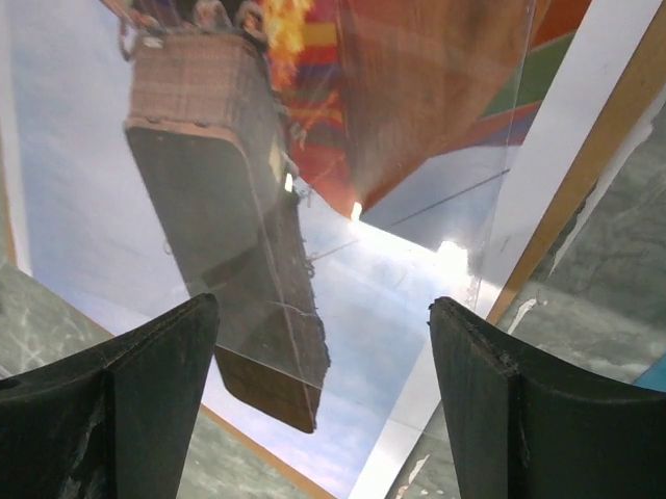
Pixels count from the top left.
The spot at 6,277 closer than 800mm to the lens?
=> yes
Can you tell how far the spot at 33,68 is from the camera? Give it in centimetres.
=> 24.7cm
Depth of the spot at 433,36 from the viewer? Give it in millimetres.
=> 145mm
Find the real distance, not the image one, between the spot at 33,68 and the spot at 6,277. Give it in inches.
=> 7.5in
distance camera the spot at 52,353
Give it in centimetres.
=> 36.9cm
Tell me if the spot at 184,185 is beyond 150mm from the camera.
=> yes
